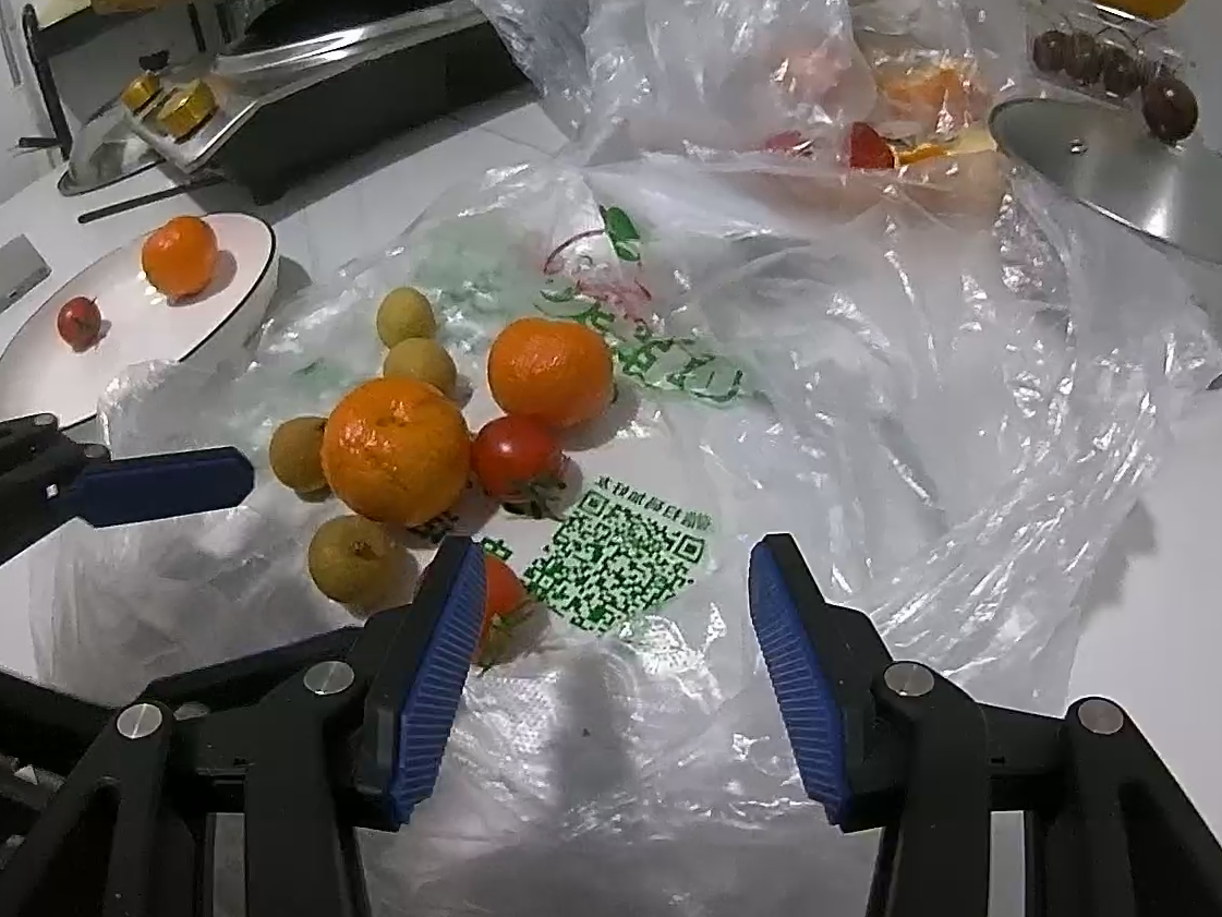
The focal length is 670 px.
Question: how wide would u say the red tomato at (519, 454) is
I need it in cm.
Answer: Maybe 2.6 centimetres.

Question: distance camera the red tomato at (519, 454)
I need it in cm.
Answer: 19.2 centimetres from the camera.

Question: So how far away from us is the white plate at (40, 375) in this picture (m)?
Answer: 0.262 metres, roughly.

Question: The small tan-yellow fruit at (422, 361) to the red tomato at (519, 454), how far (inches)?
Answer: Roughly 2.4 inches.

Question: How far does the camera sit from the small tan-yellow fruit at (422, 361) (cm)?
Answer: I'd say 22.9 centimetres.

